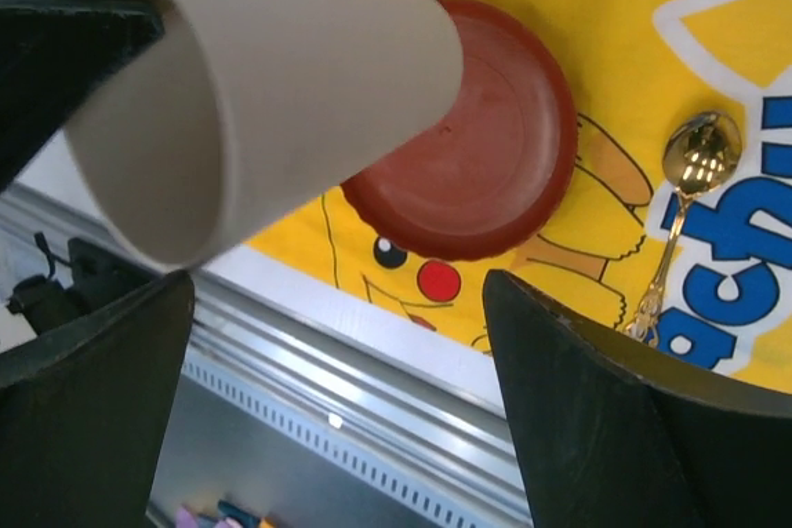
I'm aiming for the gold spoon at <701, 156>: left or right from here? -> Right
I'm aiming for the beige cup at <287, 76>: left or right from here? -> Left
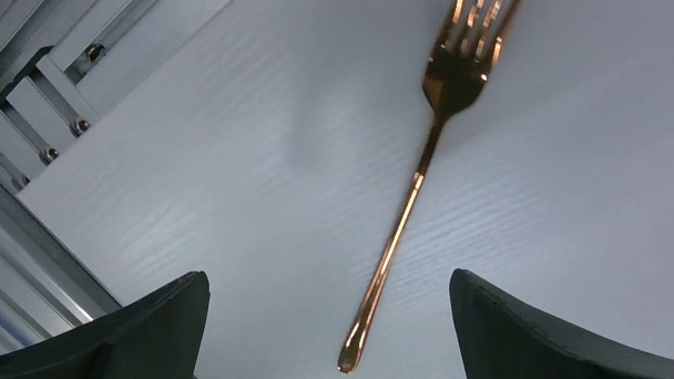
I'm aiming for the fork at <466, 53>: left or right from here? -> Right
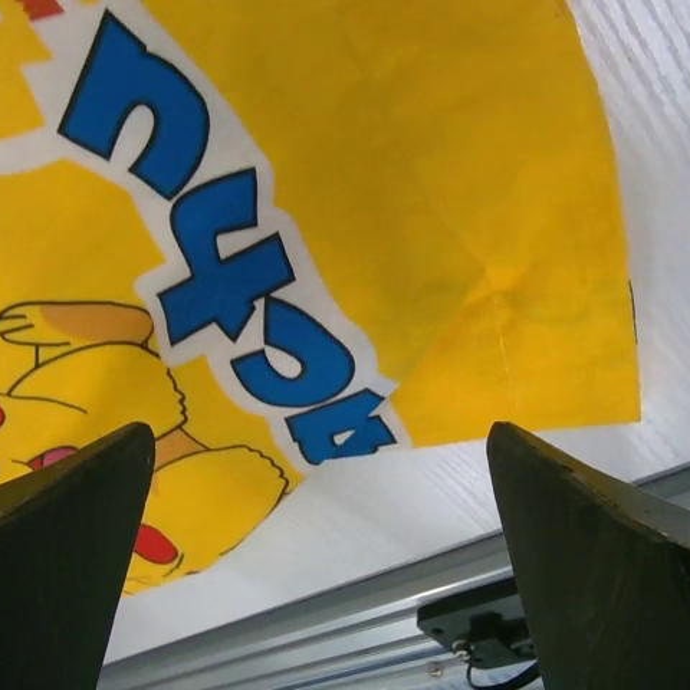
I'm aiming for the blue lettering at <124, 78>: left or right from here? -> Left
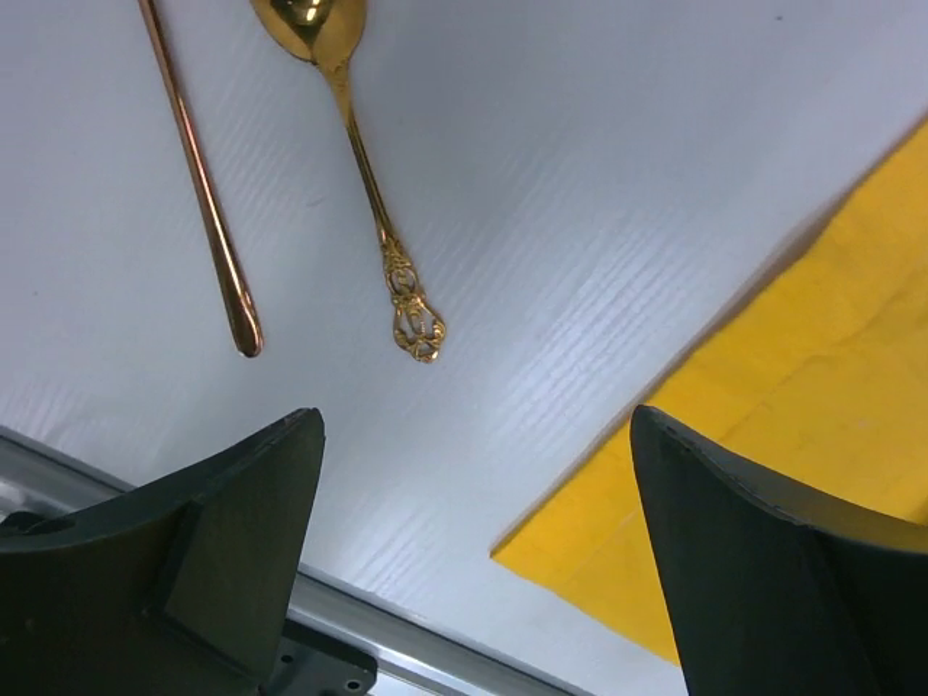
I'm aiming for the yellow Pikachu cloth at <809, 384>: left or right from here? -> Right
